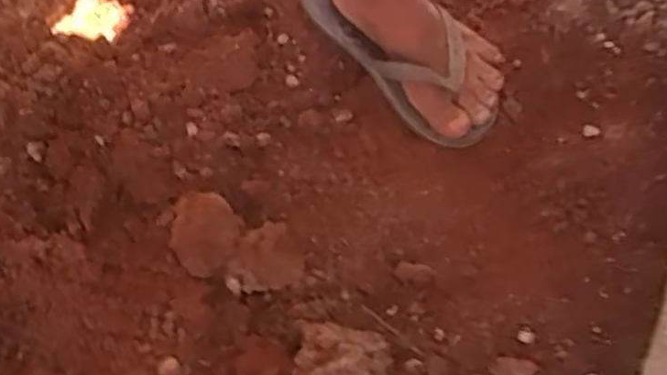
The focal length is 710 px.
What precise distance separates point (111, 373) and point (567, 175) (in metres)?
0.48

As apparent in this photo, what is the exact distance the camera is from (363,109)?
0.78 meters

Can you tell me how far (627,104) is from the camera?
0.77 metres

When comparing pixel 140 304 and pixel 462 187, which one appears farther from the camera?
pixel 462 187

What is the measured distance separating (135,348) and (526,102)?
1.560 feet

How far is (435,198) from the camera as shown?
0.73 m

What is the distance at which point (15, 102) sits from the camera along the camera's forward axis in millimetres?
708

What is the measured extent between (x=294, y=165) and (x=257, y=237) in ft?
0.30

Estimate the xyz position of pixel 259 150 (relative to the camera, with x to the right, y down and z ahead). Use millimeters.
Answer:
(-79, -38, 742)

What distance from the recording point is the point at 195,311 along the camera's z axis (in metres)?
0.64

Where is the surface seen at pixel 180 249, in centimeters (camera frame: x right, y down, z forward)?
(-14.4, 5.8, 65.4)

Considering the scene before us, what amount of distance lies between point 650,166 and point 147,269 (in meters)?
0.49

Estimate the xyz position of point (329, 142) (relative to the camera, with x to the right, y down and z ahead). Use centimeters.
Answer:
(-0.8, -4.7, 77.7)

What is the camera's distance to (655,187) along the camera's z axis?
71.5cm

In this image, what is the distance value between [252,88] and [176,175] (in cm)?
13.1

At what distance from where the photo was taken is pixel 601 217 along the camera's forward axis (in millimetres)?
715

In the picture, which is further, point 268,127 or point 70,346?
point 268,127

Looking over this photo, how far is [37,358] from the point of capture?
2.166 ft

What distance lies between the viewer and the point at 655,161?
2.400ft

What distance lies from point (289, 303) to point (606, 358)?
0.28 metres

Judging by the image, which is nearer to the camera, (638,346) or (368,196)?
(638,346)
